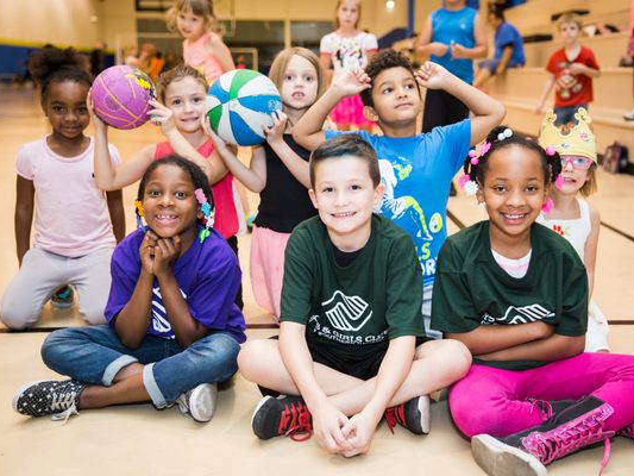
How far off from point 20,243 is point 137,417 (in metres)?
1.28

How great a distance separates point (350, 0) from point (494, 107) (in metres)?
2.93

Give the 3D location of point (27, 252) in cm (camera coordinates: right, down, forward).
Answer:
(-118, 6, 287)

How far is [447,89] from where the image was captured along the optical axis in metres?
2.28

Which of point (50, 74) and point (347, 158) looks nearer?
point (347, 158)

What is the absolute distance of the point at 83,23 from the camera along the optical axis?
87.2 ft

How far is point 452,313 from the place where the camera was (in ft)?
6.43

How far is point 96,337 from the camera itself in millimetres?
2132

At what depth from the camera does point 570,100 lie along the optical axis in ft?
21.1

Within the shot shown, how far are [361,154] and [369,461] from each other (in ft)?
2.65

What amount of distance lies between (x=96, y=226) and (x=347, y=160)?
145 cm

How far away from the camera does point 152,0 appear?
26.6 metres

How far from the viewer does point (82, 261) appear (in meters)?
2.84

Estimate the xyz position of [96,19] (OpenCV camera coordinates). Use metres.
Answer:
(-8.71, -8.64, 27.83)

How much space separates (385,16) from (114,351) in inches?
953

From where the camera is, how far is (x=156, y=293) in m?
2.14

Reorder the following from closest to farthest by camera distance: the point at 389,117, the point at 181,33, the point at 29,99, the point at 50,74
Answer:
1. the point at 389,117
2. the point at 50,74
3. the point at 181,33
4. the point at 29,99

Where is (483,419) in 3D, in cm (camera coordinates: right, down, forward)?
(42, 46, 175)

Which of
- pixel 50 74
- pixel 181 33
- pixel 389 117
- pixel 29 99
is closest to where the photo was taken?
pixel 389 117

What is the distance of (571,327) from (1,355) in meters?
1.86

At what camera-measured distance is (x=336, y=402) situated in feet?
6.04

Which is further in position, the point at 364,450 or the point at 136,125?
the point at 136,125

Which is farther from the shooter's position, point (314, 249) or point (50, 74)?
point (50, 74)
